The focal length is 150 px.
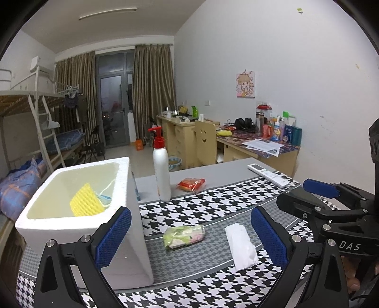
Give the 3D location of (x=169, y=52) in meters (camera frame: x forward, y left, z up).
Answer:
(3.007, 0.588, 3.015)

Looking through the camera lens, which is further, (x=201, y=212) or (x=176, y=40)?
(x=176, y=40)

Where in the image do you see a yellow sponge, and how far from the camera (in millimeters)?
[85, 201], 180 millimeters

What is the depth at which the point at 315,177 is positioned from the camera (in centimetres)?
85.3

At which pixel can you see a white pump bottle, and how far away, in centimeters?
(162, 170), 35.4 centimeters

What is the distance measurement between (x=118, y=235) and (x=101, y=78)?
13.715 feet

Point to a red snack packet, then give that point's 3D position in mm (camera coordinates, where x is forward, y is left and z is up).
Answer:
(191, 184), at (436, -2, -57)

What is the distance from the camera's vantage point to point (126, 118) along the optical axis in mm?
3432

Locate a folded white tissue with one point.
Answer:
(241,246)

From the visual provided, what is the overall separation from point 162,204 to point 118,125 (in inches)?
146.45

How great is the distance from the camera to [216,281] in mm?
182

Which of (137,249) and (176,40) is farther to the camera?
(176,40)

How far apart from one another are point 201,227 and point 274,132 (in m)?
1.133

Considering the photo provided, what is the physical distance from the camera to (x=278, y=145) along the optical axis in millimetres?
895

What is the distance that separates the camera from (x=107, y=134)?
11.057 ft

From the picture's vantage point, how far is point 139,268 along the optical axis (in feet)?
0.462

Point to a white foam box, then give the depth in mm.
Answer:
(75, 224), 97 mm

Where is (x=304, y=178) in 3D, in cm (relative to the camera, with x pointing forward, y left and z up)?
(95.6, -96.2, -11.3)

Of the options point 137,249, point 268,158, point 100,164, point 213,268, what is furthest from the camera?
point 268,158

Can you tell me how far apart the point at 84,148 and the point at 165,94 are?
2.379m

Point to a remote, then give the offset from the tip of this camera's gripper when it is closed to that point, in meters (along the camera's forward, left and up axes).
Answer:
[268,175], offset (0.350, -0.286, -0.002)

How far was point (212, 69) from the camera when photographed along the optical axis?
183.5 cm

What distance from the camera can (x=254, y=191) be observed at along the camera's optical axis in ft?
1.402
